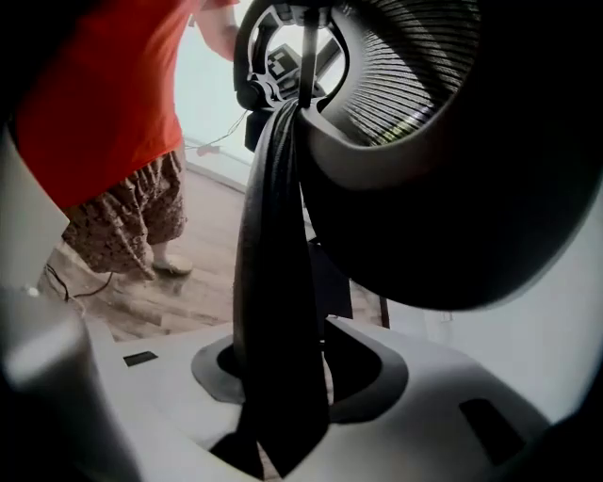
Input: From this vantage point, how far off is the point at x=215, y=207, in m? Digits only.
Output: 1.040
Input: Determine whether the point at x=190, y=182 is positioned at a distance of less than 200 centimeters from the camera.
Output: yes
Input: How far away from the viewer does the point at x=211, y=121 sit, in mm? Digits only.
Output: 979
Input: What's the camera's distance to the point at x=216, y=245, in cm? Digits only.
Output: 92.3
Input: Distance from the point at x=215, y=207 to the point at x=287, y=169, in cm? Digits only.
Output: 120.7
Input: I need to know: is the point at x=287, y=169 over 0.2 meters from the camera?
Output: no
